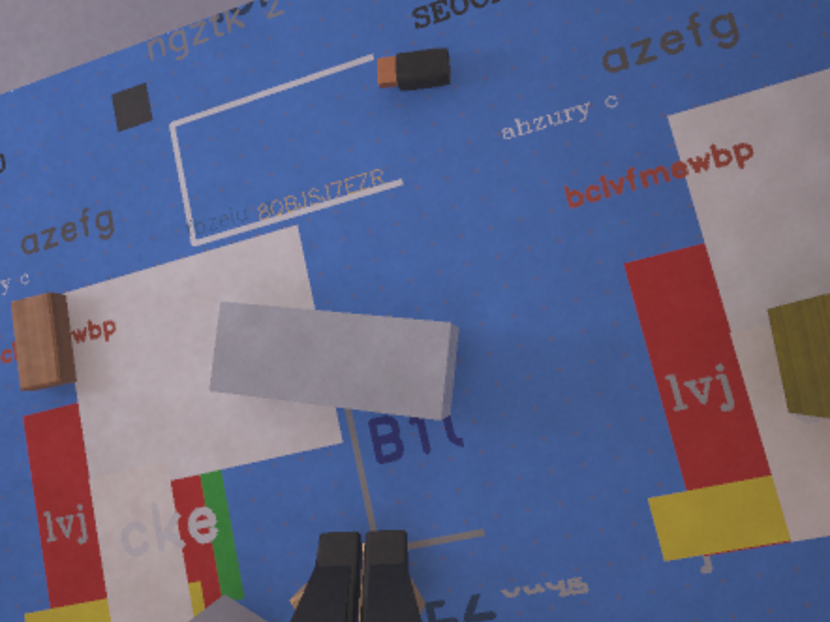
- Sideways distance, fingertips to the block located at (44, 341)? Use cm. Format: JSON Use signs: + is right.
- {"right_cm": -17.4}
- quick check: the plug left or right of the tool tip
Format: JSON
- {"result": "right"}
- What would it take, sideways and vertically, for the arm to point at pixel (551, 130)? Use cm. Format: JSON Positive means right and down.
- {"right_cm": 7.7, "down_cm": -4.0}
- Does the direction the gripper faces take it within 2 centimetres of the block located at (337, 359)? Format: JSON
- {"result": false}
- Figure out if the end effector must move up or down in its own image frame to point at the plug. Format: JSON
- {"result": "up"}
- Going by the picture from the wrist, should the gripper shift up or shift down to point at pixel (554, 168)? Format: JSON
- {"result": "up"}
